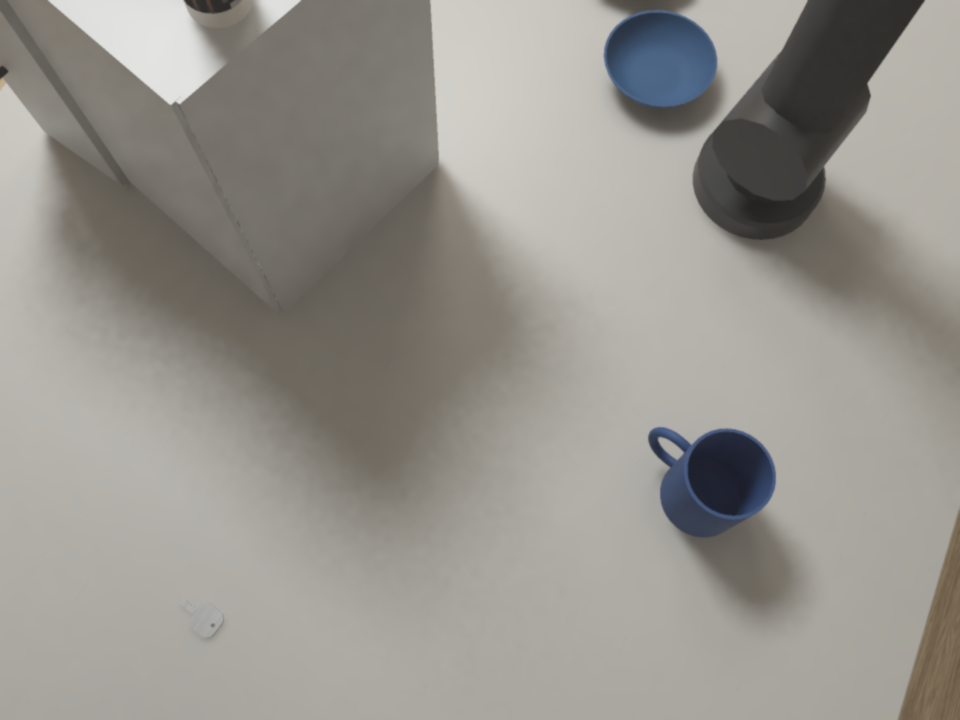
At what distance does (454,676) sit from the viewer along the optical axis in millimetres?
882

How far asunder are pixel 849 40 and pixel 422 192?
46.6cm

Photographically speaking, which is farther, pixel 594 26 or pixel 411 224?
pixel 594 26

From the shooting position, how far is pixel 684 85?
3.567 ft

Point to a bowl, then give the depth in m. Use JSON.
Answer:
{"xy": [660, 58], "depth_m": 1.100}

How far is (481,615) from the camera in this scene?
2.954 feet

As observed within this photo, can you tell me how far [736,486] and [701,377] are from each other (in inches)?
4.63

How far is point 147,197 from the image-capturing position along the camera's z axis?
40.89 inches

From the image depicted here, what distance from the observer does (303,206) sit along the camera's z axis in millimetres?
871

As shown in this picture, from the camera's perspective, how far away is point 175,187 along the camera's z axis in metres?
0.863

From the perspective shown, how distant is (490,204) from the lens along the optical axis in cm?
104.1

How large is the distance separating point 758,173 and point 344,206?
41.1 centimetres

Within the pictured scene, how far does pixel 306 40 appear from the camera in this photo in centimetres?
70.1

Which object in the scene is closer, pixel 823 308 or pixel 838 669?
pixel 838 669

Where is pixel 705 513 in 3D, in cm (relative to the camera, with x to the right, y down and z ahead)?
(19.8, 13.5, 83.2)

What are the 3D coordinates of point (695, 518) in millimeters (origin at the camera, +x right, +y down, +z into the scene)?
(197, 145, 864)

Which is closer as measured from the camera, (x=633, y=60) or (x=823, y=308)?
(x=823, y=308)

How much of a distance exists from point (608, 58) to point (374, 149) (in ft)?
1.078
